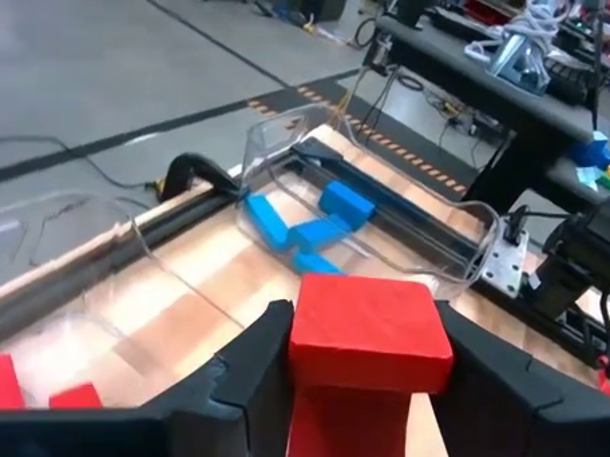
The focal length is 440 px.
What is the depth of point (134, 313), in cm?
34.2
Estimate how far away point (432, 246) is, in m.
0.55
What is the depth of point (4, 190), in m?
1.47
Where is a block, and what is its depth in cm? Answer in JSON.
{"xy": [369, 336], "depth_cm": 8.4}
